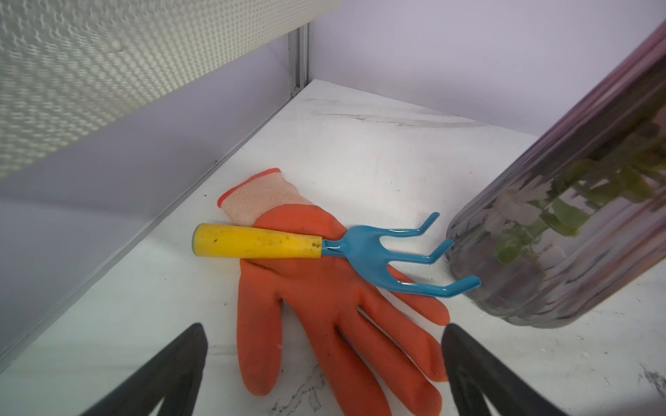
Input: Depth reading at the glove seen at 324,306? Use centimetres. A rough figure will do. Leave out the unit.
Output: 16
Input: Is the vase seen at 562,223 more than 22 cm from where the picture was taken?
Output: no
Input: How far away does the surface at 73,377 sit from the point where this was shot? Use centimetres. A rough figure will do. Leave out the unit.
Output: 15
